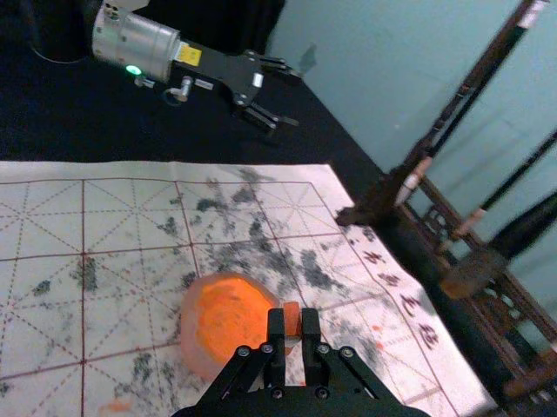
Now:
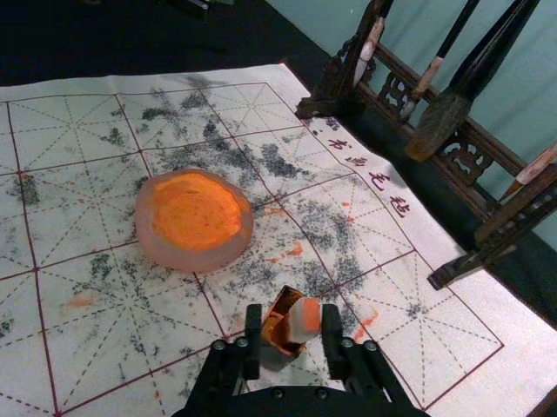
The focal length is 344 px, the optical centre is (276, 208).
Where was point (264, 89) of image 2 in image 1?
[308, 190]
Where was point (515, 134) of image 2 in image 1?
[548, 279]
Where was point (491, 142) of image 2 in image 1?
[528, 300]
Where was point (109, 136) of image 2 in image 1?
[165, 225]
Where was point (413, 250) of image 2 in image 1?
[439, 388]
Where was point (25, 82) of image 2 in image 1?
[101, 161]
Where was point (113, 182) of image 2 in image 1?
[163, 274]
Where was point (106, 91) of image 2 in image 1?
[168, 177]
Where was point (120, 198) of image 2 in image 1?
[168, 293]
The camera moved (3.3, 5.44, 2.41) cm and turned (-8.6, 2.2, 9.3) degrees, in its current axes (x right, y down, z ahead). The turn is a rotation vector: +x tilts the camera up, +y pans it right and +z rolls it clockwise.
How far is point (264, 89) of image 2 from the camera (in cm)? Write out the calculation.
Match in image 1: (308, 190)
Lens distortion: small
Corrected for the turn = (308, 190) rotated by (8.6, -2.2, -9.3) degrees = (288, 134)
Shift in y = 134 − 89 = 45 px
Pixels from centre = 134 − 208 = -74 px
Depth = (focal length × move down − pixels from centre × move ahead) / shift = (344 × 5.44 − (-74) × 2.41) / 45 = (1871.36 − (-178.34)) / 45 = 2049.7 / 45 = 45.5 cm
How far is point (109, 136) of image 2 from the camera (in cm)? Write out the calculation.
Match in image 1: (165, 225)
Lens distortion: small
Corrected for the turn = (165, 225) rotated by (8.6, -2.2, -9.3) degrees = (150, 192)
Shift in y = 192 − 136 = 56 px
Pixels from centre = 192 − 208 = -16 px
Depth = (focal length × move down − pixels from centre × move ahead) / shift = (344 × 5.44 − (-16) × 2.41) / 56 = (1871.36 − (-38.56)) / 56 = 1909.92 / 56 = 34.1 cm
